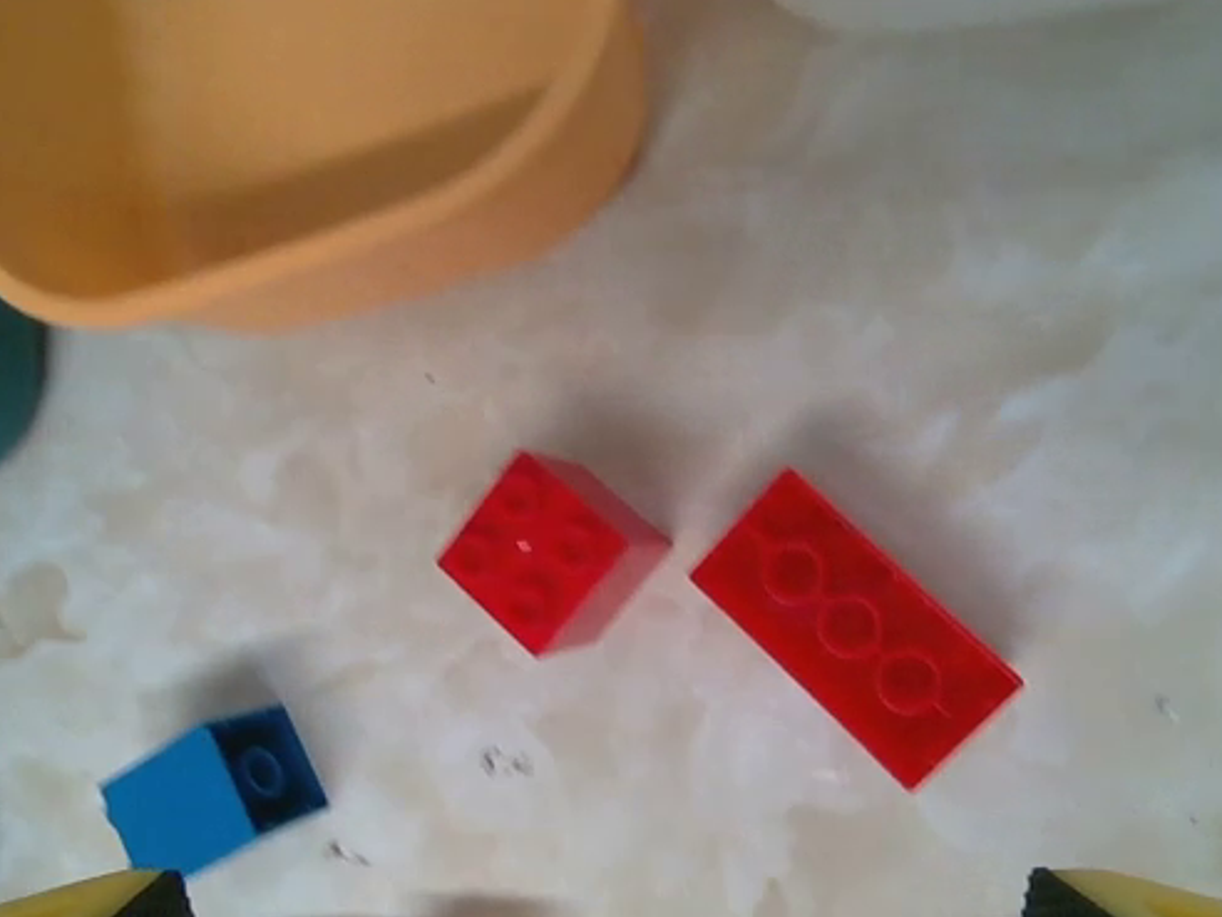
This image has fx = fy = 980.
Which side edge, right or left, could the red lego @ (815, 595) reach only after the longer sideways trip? left
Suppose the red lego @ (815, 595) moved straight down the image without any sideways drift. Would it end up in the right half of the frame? yes
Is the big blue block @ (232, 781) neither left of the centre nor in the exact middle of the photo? no
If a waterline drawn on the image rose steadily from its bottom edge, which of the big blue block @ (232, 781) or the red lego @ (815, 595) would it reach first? the big blue block
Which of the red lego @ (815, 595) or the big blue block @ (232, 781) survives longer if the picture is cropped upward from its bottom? the red lego
